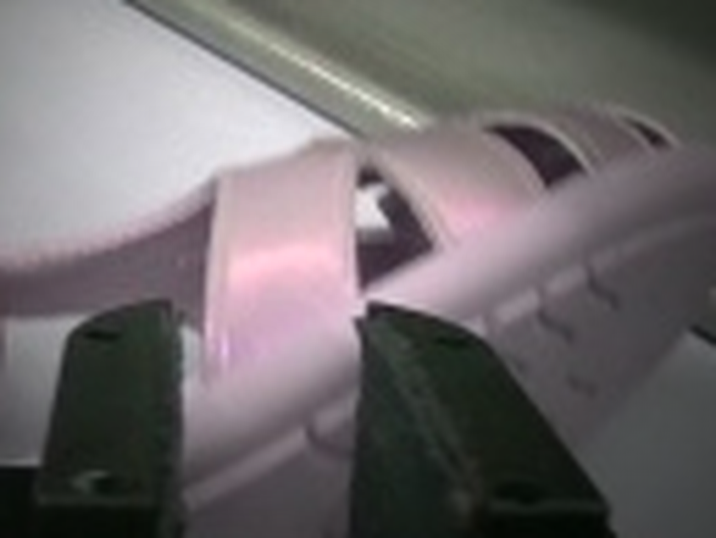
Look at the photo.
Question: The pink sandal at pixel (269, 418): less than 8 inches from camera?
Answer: Yes.

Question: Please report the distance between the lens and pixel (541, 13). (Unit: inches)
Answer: 11.4

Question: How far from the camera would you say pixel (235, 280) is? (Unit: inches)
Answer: 5.2

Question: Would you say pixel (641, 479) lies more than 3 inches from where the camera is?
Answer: Yes.

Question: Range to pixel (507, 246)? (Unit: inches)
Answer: 5.3

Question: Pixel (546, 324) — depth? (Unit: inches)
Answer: 5.6

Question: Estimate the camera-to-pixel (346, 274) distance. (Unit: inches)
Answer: 5.2

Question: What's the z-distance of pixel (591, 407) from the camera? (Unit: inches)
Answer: 6.8

